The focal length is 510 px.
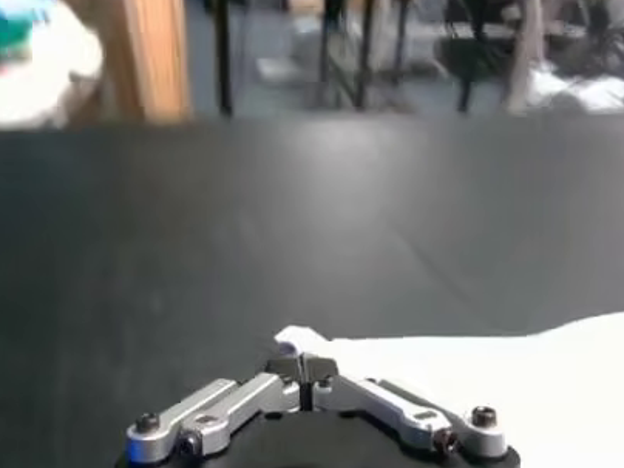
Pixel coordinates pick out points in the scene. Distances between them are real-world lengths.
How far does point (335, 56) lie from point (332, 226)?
136.44 inches

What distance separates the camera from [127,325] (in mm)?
257

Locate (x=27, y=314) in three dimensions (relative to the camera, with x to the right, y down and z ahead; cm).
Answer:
(-15.2, 4.3, 26.0)

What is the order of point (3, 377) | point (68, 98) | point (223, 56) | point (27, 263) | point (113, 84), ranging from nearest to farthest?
point (3, 377) < point (27, 263) < point (68, 98) < point (113, 84) < point (223, 56)

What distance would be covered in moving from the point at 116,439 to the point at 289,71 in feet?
11.706

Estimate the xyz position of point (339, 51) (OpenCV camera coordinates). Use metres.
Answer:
(0.188, -1.291, 3.645)

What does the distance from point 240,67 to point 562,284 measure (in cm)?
358.8

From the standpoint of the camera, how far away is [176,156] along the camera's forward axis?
43.0 centimetres

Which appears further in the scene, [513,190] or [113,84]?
[113,84]

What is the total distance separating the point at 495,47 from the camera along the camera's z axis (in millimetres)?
3700

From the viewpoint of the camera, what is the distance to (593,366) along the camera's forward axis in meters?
0.240

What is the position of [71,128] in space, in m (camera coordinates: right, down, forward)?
(-0.229, -0.100, 0.471)

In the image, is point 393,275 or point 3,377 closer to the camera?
point 3,377

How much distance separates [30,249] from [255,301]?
0.500 feet

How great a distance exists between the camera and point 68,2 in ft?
3.855

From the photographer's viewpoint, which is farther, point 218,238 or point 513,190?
point 513,190

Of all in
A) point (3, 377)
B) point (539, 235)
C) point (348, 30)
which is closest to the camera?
point (3, 377)

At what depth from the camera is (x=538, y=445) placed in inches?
9.11

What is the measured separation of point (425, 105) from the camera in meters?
3.054

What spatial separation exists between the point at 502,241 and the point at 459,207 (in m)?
0.046

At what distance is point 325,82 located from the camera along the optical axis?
3.361 m

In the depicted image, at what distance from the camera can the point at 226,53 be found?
4.237 ft

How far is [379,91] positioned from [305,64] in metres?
0.771
